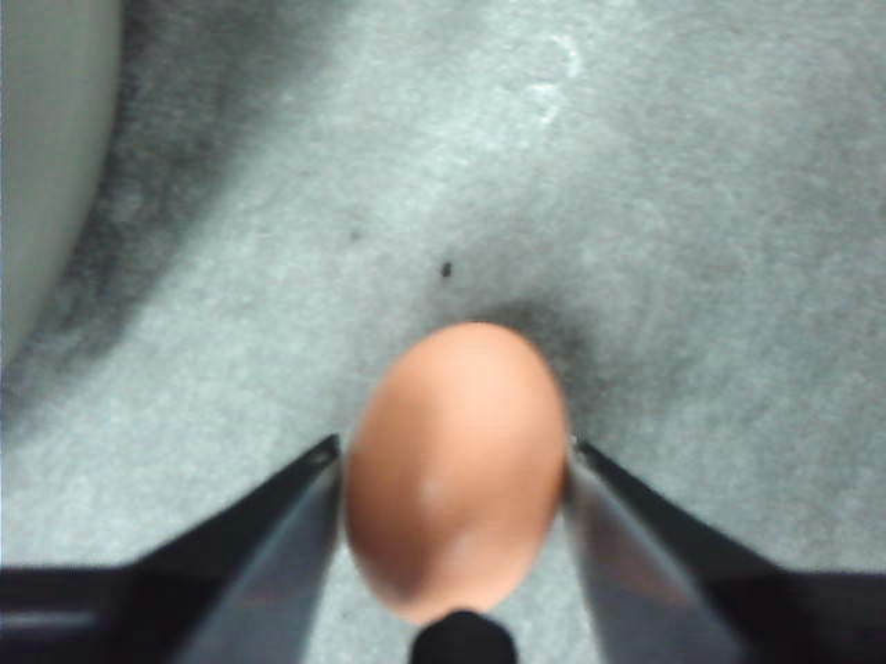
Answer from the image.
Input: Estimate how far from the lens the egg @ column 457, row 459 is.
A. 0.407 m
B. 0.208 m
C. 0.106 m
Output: C. 0.106 m
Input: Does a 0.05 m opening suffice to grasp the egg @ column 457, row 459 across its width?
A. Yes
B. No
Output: A. Yes
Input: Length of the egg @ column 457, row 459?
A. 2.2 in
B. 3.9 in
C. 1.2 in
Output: A. 2.2 in
